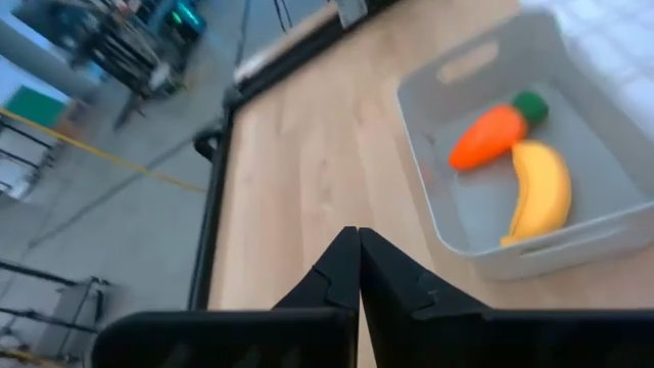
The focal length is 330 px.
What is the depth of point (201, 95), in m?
3.46
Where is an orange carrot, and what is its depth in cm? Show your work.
Pixel: (498, 129)
Edges: (473, 124), (499, 154)
Span in pixels = sqrt((499 - 473)^2 + (154 - 124)^2) = 40 px
Physical span ≈ 3.5 cm
Distance from the camera = focal length * physical span / span in pixels = 330 * 3.5 / 40 = 28.9 cm
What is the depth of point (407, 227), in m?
0.33
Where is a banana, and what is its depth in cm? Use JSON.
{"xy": [539, 164], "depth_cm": 25.1}
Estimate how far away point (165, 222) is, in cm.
248.9
